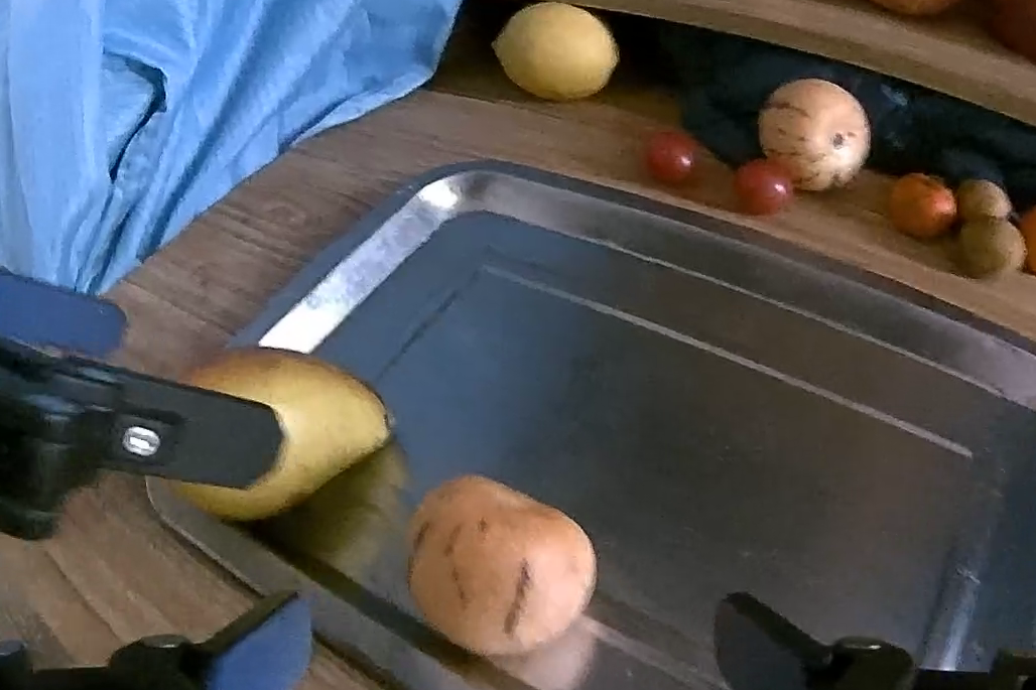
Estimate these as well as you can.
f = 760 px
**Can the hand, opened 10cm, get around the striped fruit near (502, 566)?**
Yes.

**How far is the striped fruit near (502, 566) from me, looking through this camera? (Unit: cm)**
Looks like 17cm.

